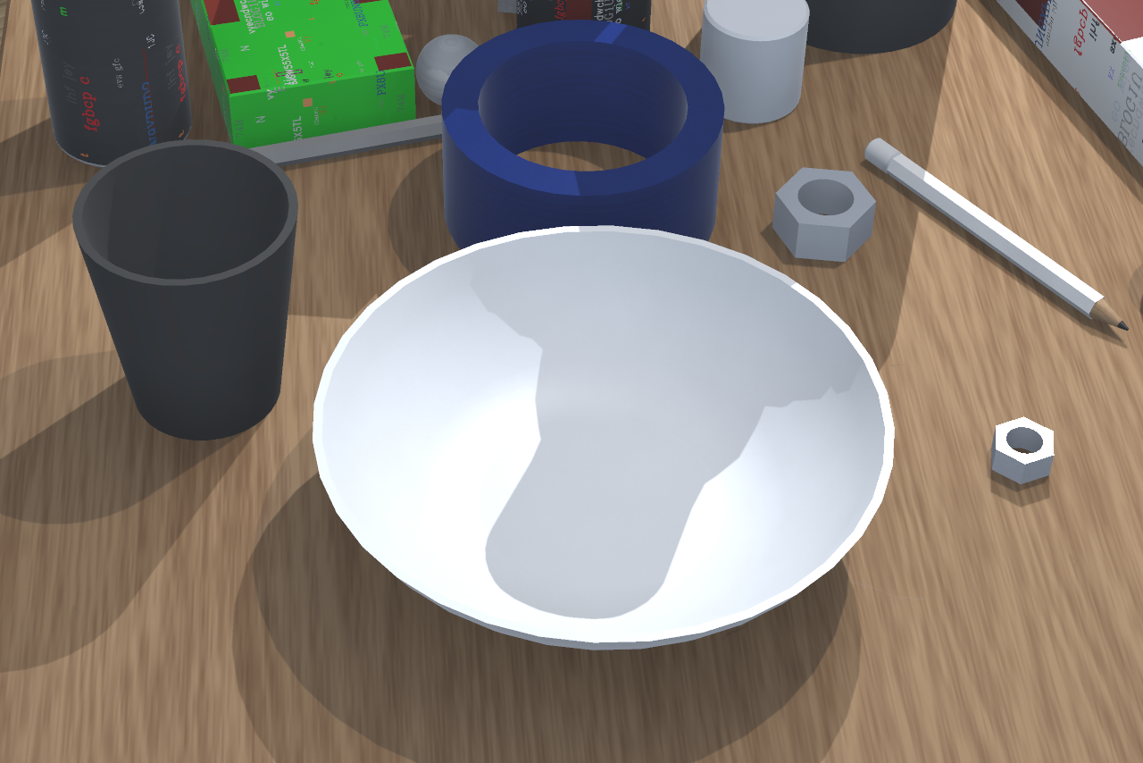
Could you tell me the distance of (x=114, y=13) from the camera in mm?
859

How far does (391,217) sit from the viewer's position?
35.29 inches

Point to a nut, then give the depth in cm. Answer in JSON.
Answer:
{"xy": [830, 200], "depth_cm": 89.7}

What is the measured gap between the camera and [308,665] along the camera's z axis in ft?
2.444

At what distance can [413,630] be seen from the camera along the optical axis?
29.75 inches

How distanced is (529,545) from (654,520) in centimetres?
4.3

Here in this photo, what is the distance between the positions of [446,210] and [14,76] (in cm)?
19.4

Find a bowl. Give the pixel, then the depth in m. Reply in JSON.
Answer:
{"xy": [603, 436], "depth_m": 0.812}

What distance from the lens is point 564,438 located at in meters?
0.811

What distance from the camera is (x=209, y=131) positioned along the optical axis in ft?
3.052

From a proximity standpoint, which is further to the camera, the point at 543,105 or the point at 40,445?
the point at 543,105

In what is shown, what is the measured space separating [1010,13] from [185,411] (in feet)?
1.309

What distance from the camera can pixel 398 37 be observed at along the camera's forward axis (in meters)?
0.924

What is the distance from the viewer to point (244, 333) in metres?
0.777

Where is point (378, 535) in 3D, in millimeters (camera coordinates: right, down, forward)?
(-60, 48, 745)

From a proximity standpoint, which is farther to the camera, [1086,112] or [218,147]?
[1086,112]

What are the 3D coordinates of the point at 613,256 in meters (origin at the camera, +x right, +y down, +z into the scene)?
(0.014, -0.043, 0.829)

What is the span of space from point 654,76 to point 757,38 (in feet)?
0.151
